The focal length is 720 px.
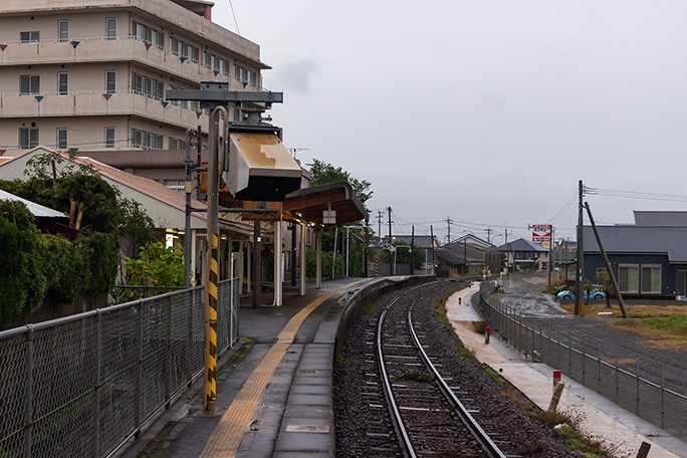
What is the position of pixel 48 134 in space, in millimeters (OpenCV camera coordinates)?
(-18894, -6083, 45969)

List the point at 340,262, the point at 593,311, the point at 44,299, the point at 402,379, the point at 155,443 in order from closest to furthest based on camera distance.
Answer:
the point at 155,443
the point at 44,299
the point at 402,379
the point at 593,311
the point at 340,262

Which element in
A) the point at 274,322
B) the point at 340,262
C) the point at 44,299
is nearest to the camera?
the point at 44,299

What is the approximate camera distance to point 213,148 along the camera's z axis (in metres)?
10.3

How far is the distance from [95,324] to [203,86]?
16.8 feet

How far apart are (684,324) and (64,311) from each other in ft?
83.8

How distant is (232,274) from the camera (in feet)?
54.6

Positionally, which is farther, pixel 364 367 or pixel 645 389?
pixel 364 367

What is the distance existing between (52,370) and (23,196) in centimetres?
1549

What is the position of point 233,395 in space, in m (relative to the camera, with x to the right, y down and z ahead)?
(-1.86, 2.80, 12.10)

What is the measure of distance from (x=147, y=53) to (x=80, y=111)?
560cm

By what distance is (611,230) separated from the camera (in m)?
54.7

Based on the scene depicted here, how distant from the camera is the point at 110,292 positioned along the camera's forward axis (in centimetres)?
1738

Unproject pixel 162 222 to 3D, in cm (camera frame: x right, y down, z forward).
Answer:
(-618, -22, 2444)

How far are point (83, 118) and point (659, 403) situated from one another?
1575 inches

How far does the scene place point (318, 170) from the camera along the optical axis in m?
70.1

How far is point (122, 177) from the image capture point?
27.0 meters

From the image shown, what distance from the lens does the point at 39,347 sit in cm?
586

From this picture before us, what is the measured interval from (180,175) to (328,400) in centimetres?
3408

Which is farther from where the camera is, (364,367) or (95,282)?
(364,367)

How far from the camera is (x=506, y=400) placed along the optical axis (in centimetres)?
1569

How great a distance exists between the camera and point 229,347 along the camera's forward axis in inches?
655

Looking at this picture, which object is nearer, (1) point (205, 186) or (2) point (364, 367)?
(2) point (364, 367)
